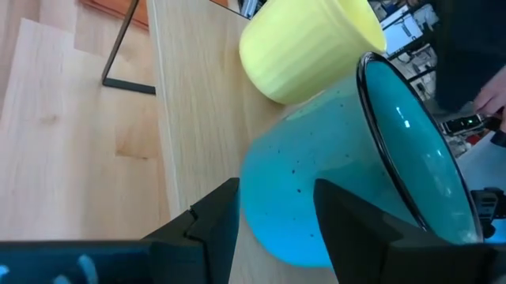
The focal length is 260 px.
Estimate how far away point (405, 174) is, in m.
0.147
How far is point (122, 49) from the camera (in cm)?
37.0
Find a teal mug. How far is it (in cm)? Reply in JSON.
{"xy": [360, 140], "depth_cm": 9.3}
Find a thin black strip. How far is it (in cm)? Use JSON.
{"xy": [399, 184], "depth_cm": 8.6}
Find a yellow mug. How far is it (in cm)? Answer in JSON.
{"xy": [308, 38], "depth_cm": 17.1}
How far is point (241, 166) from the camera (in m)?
0.167
